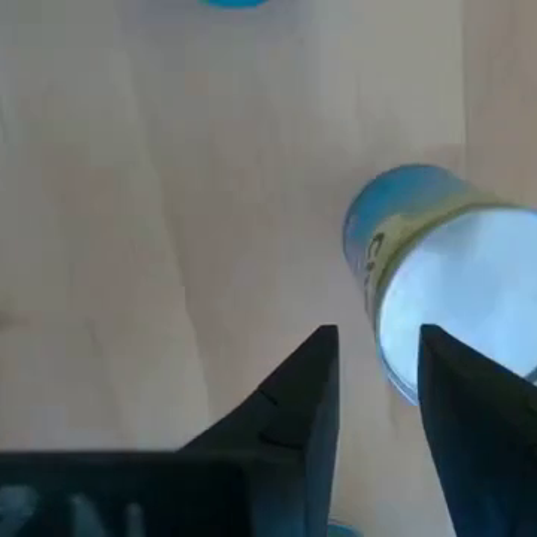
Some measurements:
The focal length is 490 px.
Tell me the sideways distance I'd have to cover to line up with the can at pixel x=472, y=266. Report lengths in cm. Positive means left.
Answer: -3.1
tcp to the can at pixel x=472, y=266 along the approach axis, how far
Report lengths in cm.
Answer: 3.6
